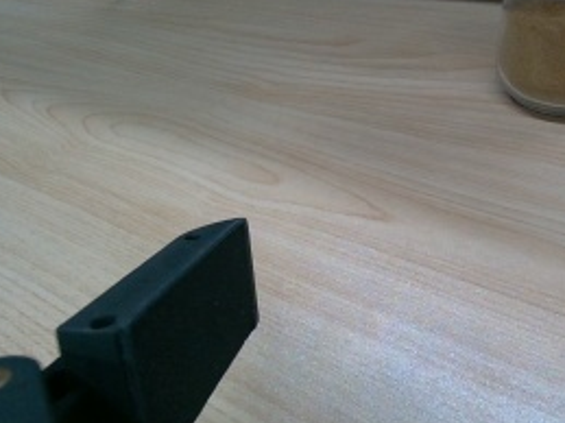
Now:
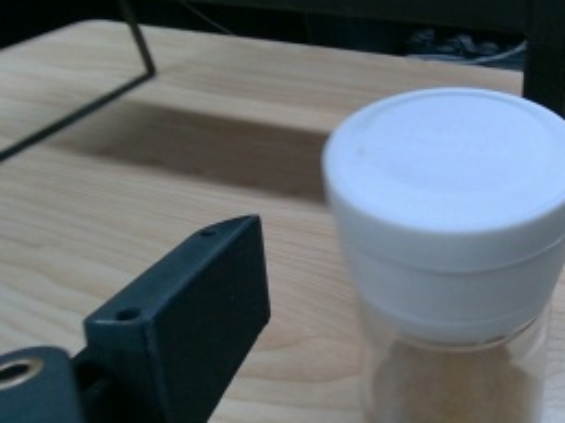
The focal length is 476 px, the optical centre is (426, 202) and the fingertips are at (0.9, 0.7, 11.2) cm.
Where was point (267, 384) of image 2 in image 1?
[407, 71]
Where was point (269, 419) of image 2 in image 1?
[411, 85]
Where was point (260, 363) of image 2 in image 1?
[399, 62]
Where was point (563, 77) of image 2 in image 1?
out of view
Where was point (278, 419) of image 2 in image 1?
[418, 85]
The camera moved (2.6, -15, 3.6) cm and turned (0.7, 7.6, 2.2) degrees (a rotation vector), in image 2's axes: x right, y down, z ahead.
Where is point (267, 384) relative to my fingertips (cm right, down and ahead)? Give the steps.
Same point in image 1: (407, 71)
Lens distortion: small
Corrected for the turn = (407, 71) rotated by (-0.7, -7.6, -2.2) degrees = (338, 77)
Disparity in y = 77 - 384 = -307 px
Pixels from centre = 77 - 202 = -125 px
Depth = (focal length * move down - pixels from centre * move ahead) / disparity = (476 * (-15) - (-125) * 3.6) / (-307) = (-7140 - (-450)) / (-307) = -6690 / (-307) = 21.8 cm
Right of the camera = (x - centre x) * depth / focal length = (267 - 426) * 21.8 / 476 = -7.3 cm
Down from the camera = (y - centre y) * depth / focal length = (384 - 202) * 21.8 / 476 = 8.3 cm
From the fingertips = (right, down, depth) - fingertips = (-7.3, 8.3, 21.8) - (0.9, 0.7, 11.2) = (-8.2, 7.6, 10.6) cm
Is that point where the fingertips would close? no
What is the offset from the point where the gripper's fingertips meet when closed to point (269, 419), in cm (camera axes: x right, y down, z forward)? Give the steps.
Same point in image 1: (411, 85)
Lens distortion: small
Corrected for the turn = (411, 85) rotated by (-0.7, -7.6, -2.2) degrees = (343, 91)
Disparity in y = 91 - 419 = -328 px
Pixels from centre = 91 - 202 = -111 px
Depth = (focal length * move down - pixels from centre * move ahead) / disparity = (476 * (-15) - (-111) * 3.6) / (-328) = (-7140 - (-399.6)) / (-328) = -6740.4 / (-328) = 20.5 cm
Right of the camera ≈ -6.8 cm
Down from the camera ≈ 9.5 cm
From the fingertips = (right, down, depth) - fingertips = (-6.8, 9.5, 20.5) - (0.9, 0.7, 11.2) = (-7.7, 8.8, 9.3) cm
Is that point where the fingertips would close? no
